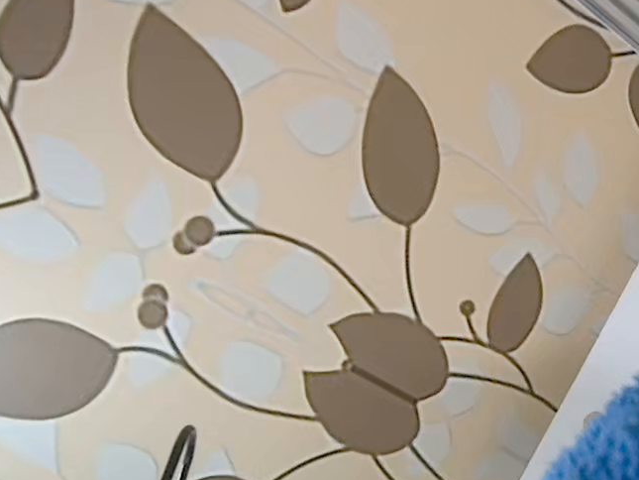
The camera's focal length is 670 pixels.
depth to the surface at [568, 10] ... 740 mm
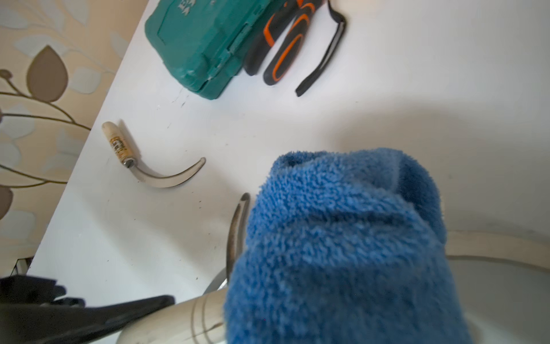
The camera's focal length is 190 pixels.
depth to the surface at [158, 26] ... 283 mm
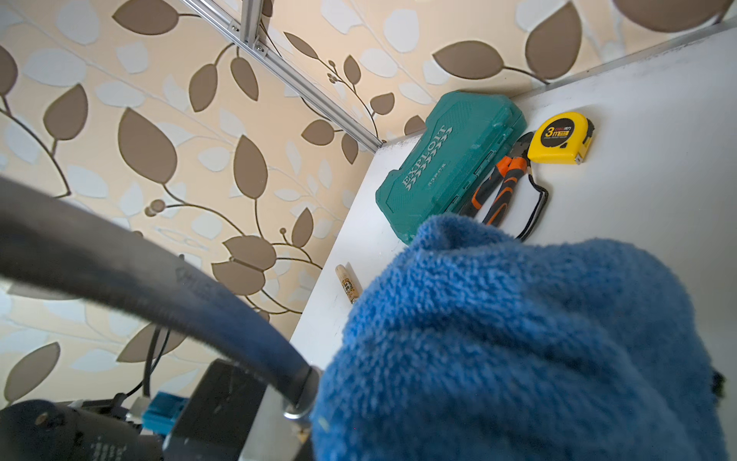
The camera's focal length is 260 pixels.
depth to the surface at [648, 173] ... 237 mm
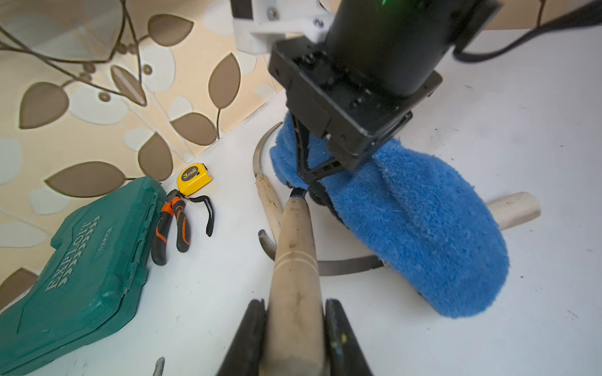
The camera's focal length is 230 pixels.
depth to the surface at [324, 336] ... 76 mm
